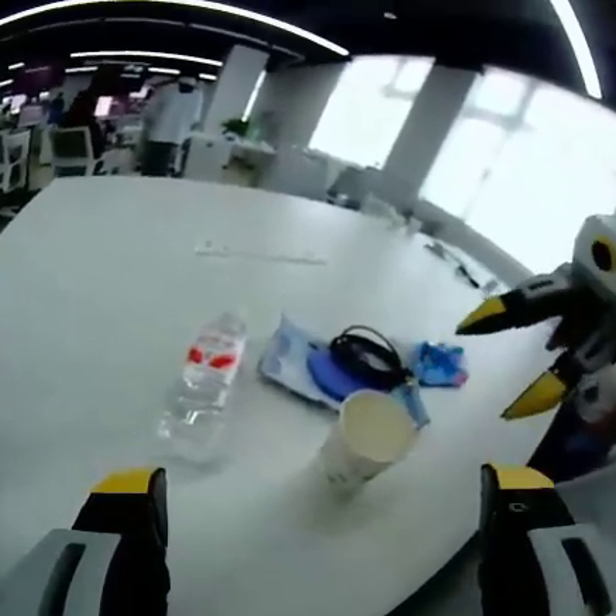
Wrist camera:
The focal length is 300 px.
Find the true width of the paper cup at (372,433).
85 mm
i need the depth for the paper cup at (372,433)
242 mm
